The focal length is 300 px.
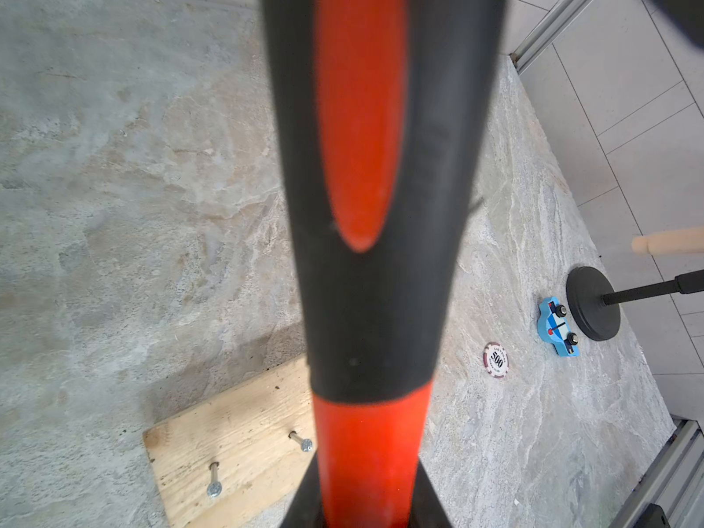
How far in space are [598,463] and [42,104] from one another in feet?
2.27

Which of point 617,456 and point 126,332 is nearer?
point 126,332

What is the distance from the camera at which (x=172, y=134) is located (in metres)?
0.28

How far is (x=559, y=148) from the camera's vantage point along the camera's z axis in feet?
1.91

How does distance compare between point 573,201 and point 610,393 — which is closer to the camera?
point 610,393

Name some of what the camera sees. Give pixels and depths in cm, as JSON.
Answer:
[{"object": "toy car", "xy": [555, 327], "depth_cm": 38.3}, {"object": "worktop", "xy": [94, 182], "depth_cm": 25.0}, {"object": "wood block", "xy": [231, 438], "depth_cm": 19.9}, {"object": "poker chip", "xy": [495, 361], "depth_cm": 34.5}]

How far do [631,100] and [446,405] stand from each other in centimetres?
57.0

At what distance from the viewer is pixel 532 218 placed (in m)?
0.46

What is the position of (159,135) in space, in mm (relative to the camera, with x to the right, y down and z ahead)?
(-173, -108, 280)

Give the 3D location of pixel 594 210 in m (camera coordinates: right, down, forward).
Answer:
(0.466, -0.094, 0.547)

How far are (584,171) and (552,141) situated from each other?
8.4 cm

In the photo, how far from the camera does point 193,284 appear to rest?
0.25 meters

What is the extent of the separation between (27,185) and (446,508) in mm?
437

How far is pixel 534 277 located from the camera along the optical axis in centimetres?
42.0

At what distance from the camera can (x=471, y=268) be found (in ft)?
1.24

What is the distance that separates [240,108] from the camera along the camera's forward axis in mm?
320

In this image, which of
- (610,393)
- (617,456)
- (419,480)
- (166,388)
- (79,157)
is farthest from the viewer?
(610,393)

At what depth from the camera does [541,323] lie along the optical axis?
1.275ft
